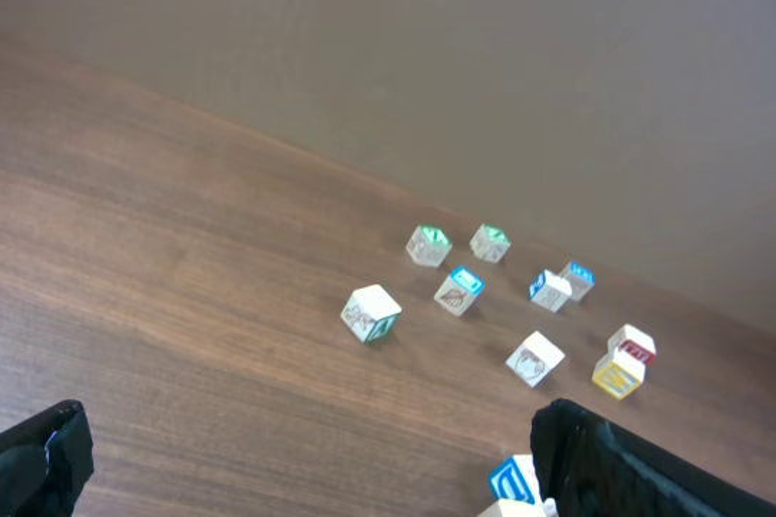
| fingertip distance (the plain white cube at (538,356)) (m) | 0.35 |
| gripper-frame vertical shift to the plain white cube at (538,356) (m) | down by 0.17 |
